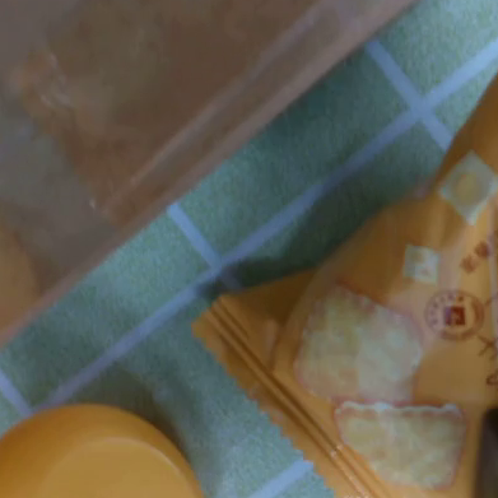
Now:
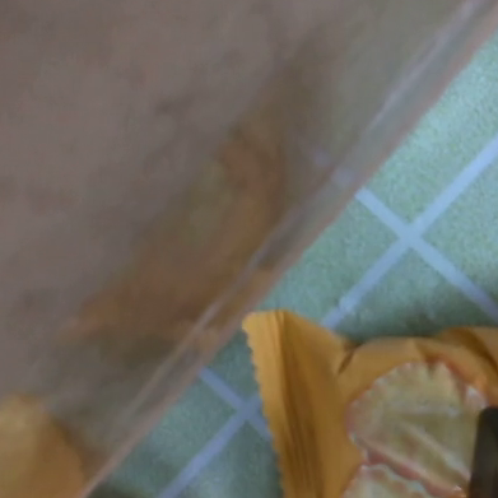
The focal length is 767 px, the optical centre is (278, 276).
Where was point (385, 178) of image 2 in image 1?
[406, 42]
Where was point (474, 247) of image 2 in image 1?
hidden
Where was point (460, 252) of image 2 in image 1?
hidden
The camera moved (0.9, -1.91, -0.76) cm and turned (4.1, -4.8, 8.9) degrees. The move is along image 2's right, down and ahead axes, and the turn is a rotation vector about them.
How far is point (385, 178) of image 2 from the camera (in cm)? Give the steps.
Match in image 1: (406, 42)
Lens distortion: small
With the camera's turn undone = (406, 42) rotated by (-4.1, 4.8, -8.9) degrees = (436, 76)
Shift in y = 76 − 178 = -102 px
Pixels from centre = 76 − 276 = -200 px
Depth = (focal length × move down − pixels from centre × move ahead) ÷ shift = (767 × (-1.91) − (-200) × (-0.76)) ÷ (-102) = (-1464.97 − 152) ÷ (-102) = -1616.97 ÷ (-102) = 15.9 cm
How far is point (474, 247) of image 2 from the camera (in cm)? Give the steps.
Match in image 1: hidden, so can't triangulate
Estimated depth ≈ 15.6 cm
